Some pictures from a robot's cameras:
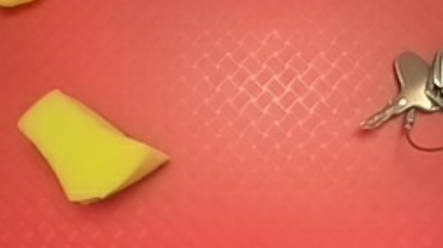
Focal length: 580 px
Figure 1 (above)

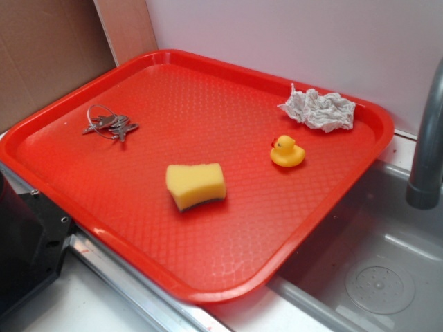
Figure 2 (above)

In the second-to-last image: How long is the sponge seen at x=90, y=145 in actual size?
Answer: 6 cm.
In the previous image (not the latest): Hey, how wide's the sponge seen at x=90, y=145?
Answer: I'd estimate 4 cm.
